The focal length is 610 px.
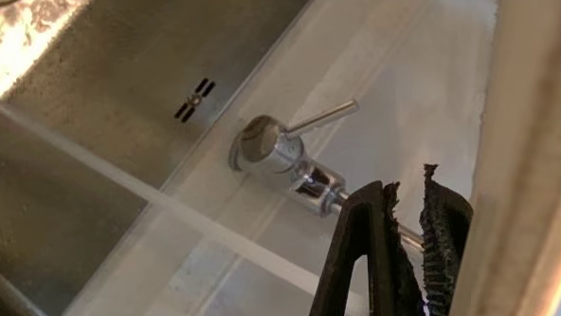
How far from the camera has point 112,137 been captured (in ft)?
1.925

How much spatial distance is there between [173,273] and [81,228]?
3.99 inches

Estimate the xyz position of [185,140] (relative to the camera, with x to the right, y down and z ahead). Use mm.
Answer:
(-86, -14, 578)

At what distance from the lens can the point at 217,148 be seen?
575 mm

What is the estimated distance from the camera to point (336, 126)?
0.663 metres

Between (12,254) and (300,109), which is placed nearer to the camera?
(12,254)

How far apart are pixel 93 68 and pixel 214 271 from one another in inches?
8.84

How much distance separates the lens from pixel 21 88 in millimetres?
613

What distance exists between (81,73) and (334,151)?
0.255m

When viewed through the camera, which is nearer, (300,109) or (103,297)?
(103,297)

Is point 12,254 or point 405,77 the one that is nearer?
point 12,254

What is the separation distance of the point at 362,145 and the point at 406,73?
0.325 ft

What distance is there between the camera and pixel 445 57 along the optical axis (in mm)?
681

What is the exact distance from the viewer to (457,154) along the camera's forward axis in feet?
2.064

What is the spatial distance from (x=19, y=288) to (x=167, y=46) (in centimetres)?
25.6

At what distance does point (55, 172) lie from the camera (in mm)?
580

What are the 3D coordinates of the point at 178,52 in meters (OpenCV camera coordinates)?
(-0.095, -0.097, 0.612)

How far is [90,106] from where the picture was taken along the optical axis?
23.65 inches

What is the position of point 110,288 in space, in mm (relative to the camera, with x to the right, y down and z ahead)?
(-149, 115, 548)

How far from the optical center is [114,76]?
610mm

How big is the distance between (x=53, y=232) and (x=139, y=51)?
187mm
